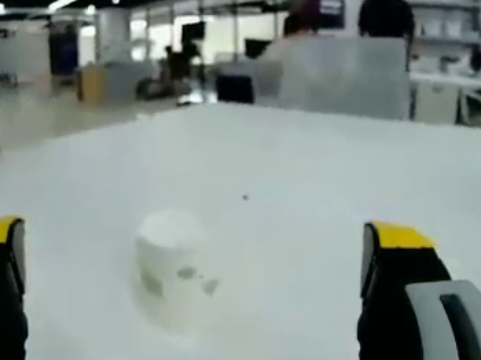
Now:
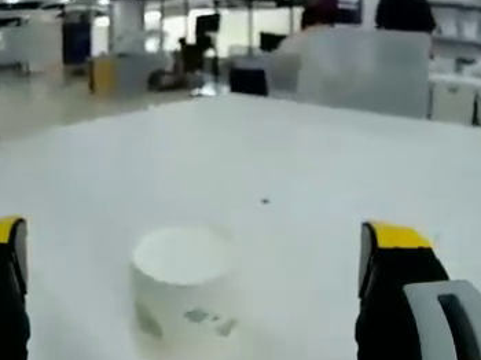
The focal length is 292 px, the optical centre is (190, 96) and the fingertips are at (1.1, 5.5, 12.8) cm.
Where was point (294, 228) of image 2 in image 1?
[277, 223]
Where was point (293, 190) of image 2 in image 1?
[276, 190]
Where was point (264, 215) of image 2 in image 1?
[250, 212]
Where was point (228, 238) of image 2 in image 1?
[218, 234]
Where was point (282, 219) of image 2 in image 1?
[266, 215]
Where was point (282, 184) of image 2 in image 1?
[266, 185]
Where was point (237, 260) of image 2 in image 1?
[227, 249]
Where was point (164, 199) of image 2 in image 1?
[158, 200]
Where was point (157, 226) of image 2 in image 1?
[149, 224]
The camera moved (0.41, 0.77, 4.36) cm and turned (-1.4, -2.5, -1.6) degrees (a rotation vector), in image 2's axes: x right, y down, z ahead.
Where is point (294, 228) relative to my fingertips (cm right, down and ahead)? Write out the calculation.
Match in image 1: (277, 223)
Lens distortion: too large to triangulate
Depth ≈ 26.0 cm
Right of the camera ≈ 10.6 cm
Down from the camera ≈ 13.4 cm
From the fingertips = (right, down, depth) − fingertips = (10.6, 13.4, 26.0) − (1.1, 5.5, 12.8) = (9.5, 7.9, 13.2) cm
Between the fingers? no
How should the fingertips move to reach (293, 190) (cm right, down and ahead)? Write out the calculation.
Match in image 1: (276, 190)
Lens distortion: too large to triangulate
Depth ≈ 34.3 cm
Right of the camera ≈ 13.2 cm
Down from the camera ≈ 12.0 cm
From the fingertips = (right, down, depth) − fingertips = (13.2, 12.0, 34.3) − (1.1, 5.5, 12.8) = (12.1, 6.5, 21.5) cm
Between the fingers? no
